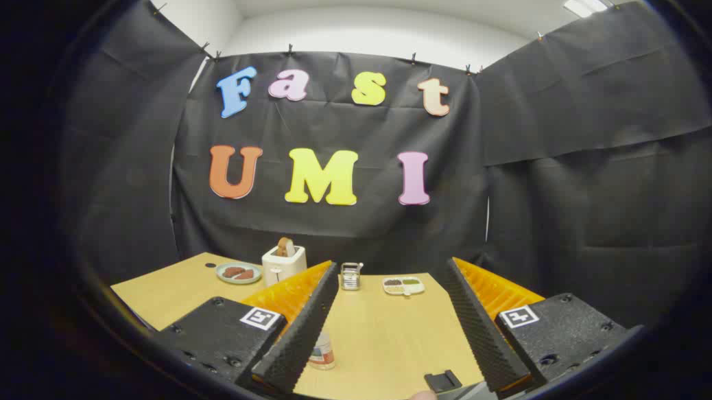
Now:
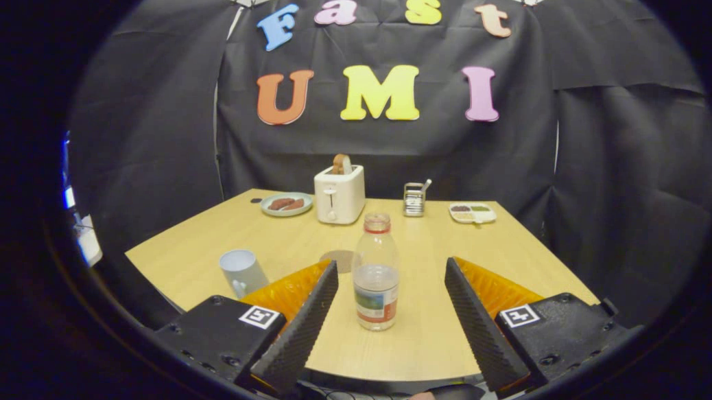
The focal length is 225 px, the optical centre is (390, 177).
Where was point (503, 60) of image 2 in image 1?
[438, 142]
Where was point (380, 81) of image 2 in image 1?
[322, 166]
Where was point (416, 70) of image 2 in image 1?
[355, 156]
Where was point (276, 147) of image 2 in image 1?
[226, 219]
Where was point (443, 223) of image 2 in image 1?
[376, 295]
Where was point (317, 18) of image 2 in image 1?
[271, 89]
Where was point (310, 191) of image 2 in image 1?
[258, 264]
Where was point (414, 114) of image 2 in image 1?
[352, 199]
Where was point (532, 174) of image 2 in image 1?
[463, 246]
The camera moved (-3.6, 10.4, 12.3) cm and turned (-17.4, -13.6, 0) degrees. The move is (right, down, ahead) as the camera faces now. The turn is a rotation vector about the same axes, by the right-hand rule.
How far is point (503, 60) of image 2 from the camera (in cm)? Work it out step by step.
In image 1: (438, 142)
Lens distortion: too large to triangulate
Estimated depth ~ 85.0 cm
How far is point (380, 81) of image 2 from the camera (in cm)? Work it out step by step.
In image 1: (322, 166)
Lens distortion: too large to triangulate
Estimated depth ~ 94.7 cm
